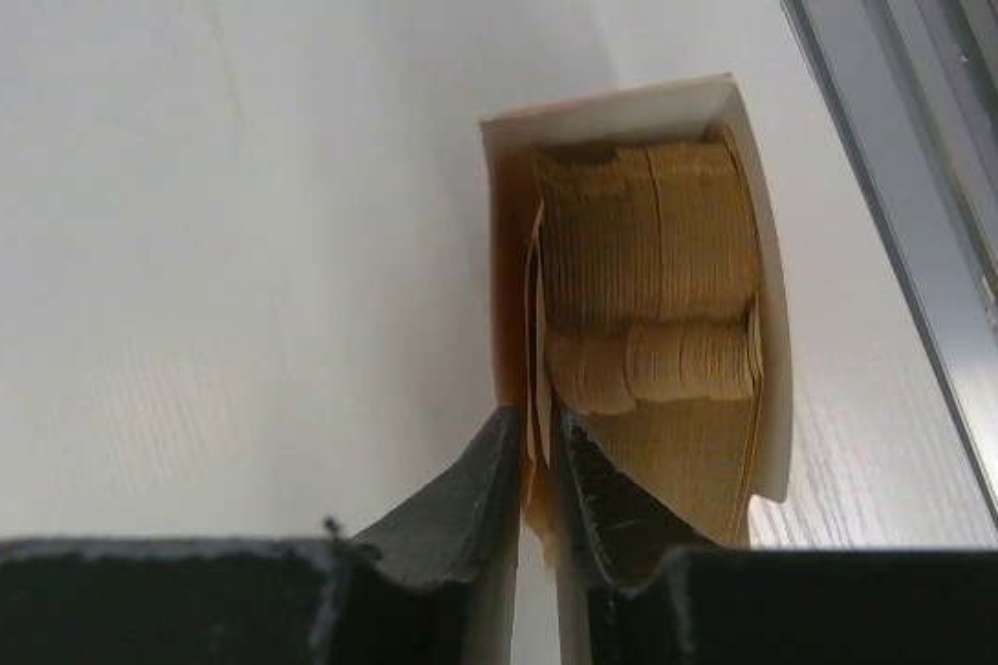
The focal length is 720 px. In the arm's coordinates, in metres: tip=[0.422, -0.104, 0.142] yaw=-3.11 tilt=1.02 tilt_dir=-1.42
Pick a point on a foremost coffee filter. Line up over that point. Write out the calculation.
Foremost coffee filter: pixel (531, 339)
Where the gripper would land: (541, 422)
Offset right in the image ≈ -0.001 m
Offset up in the image ≈ 0.018 m
Image right, in the arm's axes = (cos(yaw), sin(yaw)) = (cos(-3.11), sin(-3.11)) = (-1.000, -0.032)
Image up, in the arm's axes = (-sin(yaw), cos(yaw)) = (0.032, -1.000)
Move = offset right × image right + offset up × image up = -0.001 × (-1.000, -0.032) + 0.018 × (0.032, -1.000) = (0.002, -0.018) m
Goal = tip + move = (0.422, -0.104) + (0.002, -0.018) = (0.424, -0.122) m
Distance to move = √(0.002² + (-0.018)²) = 0.018 m
Lined up before moving (within 0.02 m)? 0.018 < 0.02, so yes
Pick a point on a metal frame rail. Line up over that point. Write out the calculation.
Metal frame rail: pixel (898, 173)
Where the gripper would land: (541, 422)
Offset right in the image ≈ 0.114 m
Offset up in the image ≈ 0.094 m
Image right, in the arm's axes = (cos(yaw), sin(yaw)) = (cos(-3.11), sin(-3.11)) = (-1.000, -0.032)
Image up, in the arm's axes = (-sin(yaw), cos(yaw)) = (0.032, -1.000)
Move = offset right × image right + offset up × image up = 0.114 × (-1.000, -0.032) + 0.094 × (0.032, -1.000) = (-0.111, -0.098) m
Goal = tip + move = (0.422, -0.104) + (-0.111, -0.098) = (0.311, -0.202) m
Distance to move = √((-0.111)² + (-0.098)²) = 0.148 m
Lined up before moving (within 0.02 m)? 0.148 ≥ 0.02, so no
